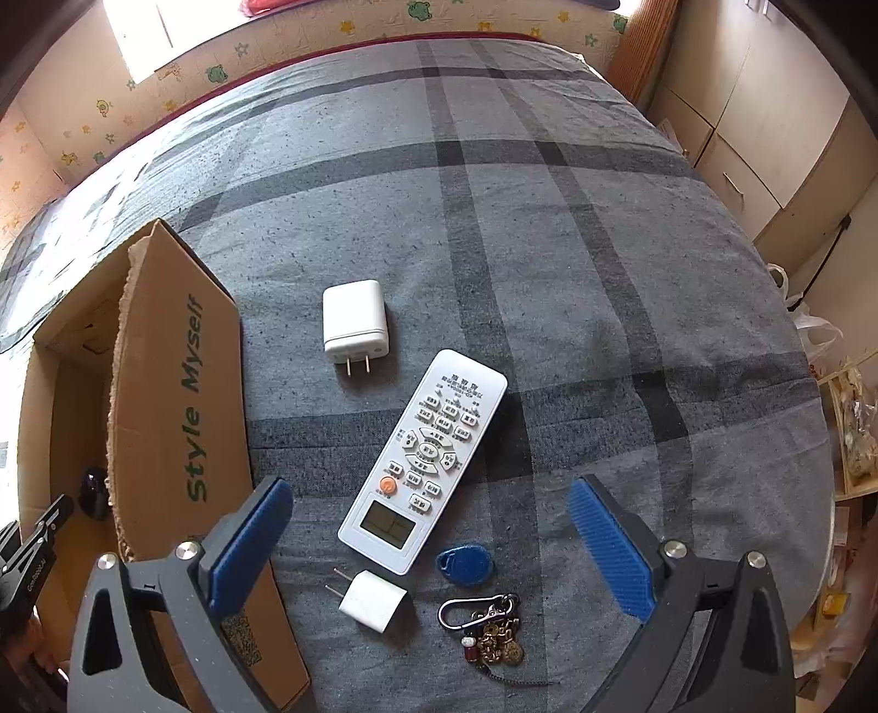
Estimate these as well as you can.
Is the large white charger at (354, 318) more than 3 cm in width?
yes
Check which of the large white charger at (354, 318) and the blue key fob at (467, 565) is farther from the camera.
the large white charger
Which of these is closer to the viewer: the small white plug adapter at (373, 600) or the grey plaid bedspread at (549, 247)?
the small white plug adapter
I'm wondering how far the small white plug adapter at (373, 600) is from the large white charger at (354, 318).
17.4 cm
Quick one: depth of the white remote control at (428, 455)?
18.6 cm
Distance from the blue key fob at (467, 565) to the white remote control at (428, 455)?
6.9 cm
